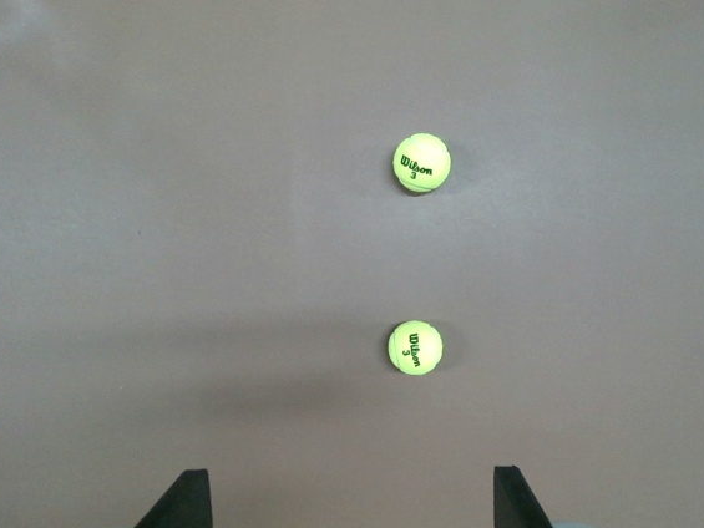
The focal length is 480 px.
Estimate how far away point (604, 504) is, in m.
0.680
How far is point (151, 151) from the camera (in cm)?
61.8
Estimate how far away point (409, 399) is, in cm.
66.0
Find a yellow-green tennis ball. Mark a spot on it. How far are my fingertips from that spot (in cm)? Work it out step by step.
Where the fingertips would meet: pixel (352, 476), depth ≈ 16.4 cm
Yellow-green tennis ball: pixel (421, 161), depth ≈ 56.8 cm
Ahead = object depth - fingertip depth = 56.8 - 16.4 = 40.4 cm
Right of the fingertips ≈ 5.5 cm
Down from the fingertips ≈ -22.4 cm
Total distance = sqrt(ahead^2 + right^2 + down^2) = sqrt(40.4^2 + 5.5^2 + (-22.4)^2) = 46.5 cm
